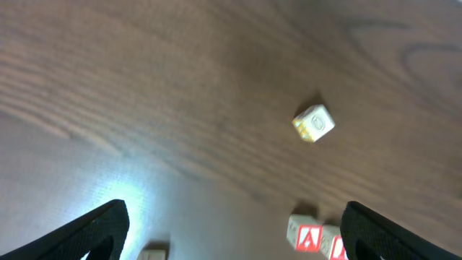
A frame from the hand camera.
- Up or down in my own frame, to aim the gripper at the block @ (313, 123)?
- down
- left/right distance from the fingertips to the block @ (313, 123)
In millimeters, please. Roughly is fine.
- 93 millimetres to the right
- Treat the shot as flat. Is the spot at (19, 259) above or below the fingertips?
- below
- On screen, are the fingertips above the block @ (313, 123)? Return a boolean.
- false
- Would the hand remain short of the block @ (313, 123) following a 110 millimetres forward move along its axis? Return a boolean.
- true
